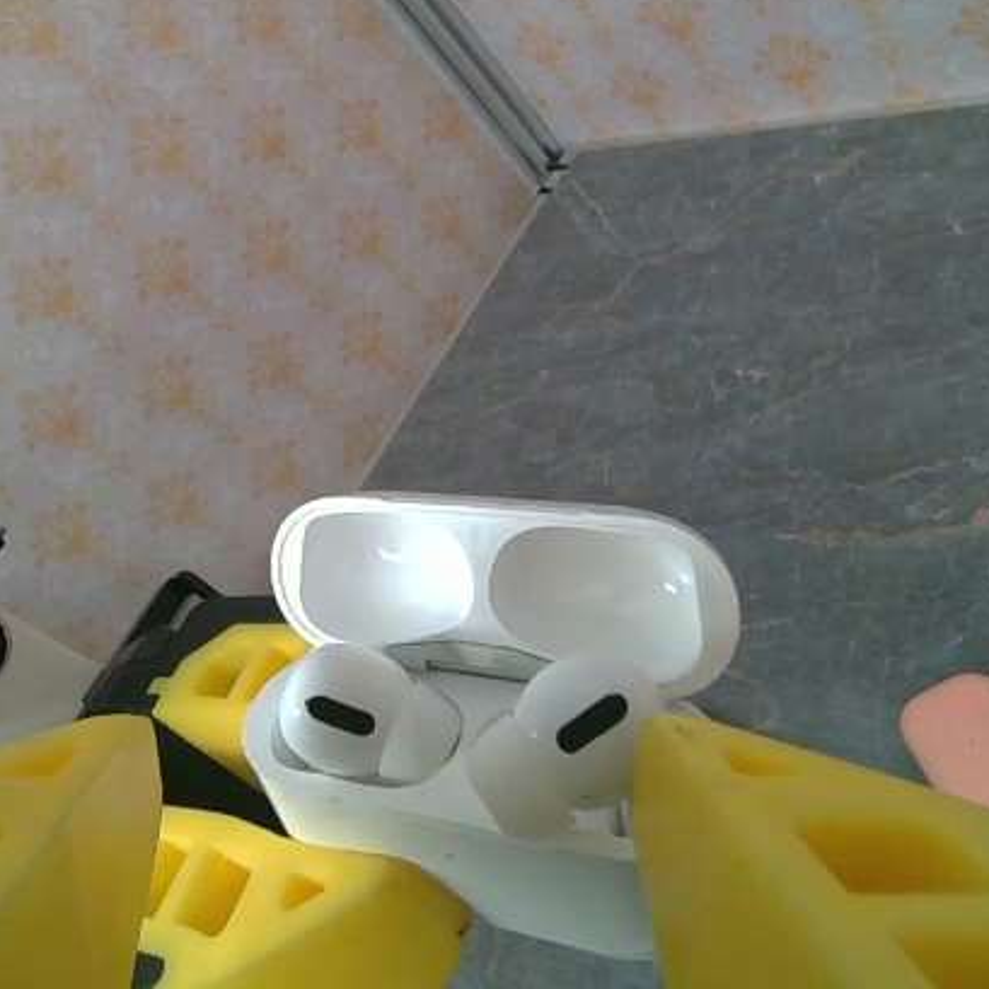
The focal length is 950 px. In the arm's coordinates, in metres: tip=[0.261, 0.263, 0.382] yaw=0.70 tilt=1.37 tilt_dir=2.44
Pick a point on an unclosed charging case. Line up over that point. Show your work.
Unclosed charging case: at (504, 591)
Where the gripper would land: (505, 824)
Gap right in the picture ≈ 0.006 m
Gap up in the picture ≈ 0.025 m
Picture right, in the arm's axes = (cos(yaw), sin(yaw)) = (cos(0.70), sin(0.70)) = (0.765, 0.644)
Picture up, in the arm's axes = (-sin(yaw), cos(yaw)) = (-0.644, 0.765)
Move = gap right × picture right + gap up × picture up = 0.006 × (0.765, 0.644) + 0.025 × (-0.644, 0.765) = (-0.012, 0.023) m
New position = tip + move = (0.261, 0.263) + (-0.012, 0.023) = (0.249, 0.286) m
Length of the move = √((-0.012)² + 0.023²) = 0.026 m
Already lined up (within 0.02 m)? 0.026 ≥ 0.02, so no
